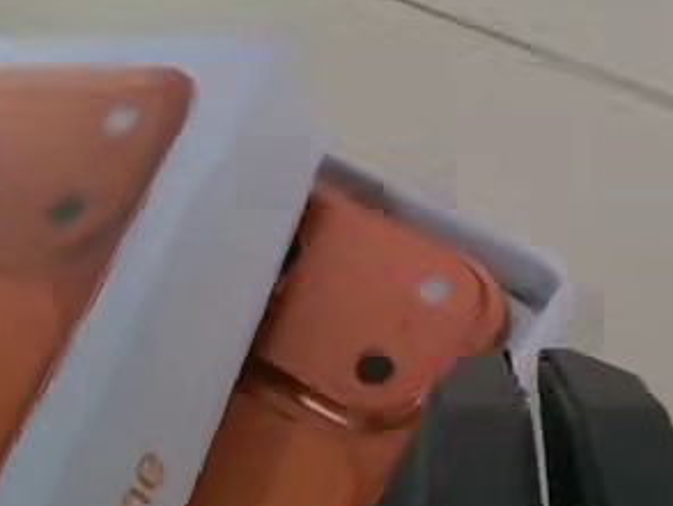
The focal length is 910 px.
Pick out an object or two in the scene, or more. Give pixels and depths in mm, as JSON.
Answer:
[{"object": "white box", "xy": [538, 286], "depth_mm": 186}]

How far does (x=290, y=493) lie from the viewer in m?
0.147

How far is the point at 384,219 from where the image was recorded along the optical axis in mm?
181

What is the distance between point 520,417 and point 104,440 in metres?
0.069

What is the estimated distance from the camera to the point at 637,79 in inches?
9.58

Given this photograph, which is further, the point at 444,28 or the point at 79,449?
the point at 444,28

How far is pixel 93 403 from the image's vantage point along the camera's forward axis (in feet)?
0.413

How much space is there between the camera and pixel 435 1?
27.1 cm

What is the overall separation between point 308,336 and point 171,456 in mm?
38

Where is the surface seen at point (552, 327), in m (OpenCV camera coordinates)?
(0.045, 0.015, 0.183)

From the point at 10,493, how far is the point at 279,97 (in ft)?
0.266

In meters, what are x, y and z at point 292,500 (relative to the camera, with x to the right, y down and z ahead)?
(-0.007, 0.040, 0.146)

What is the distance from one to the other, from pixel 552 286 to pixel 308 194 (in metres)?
0.055

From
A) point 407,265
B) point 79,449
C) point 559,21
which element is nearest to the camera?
point 79,449

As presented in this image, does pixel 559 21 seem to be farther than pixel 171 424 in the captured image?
Yes

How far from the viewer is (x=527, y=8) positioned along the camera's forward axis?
0.875ft

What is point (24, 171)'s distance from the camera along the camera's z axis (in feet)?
0.530

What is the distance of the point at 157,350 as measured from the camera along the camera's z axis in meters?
0.136
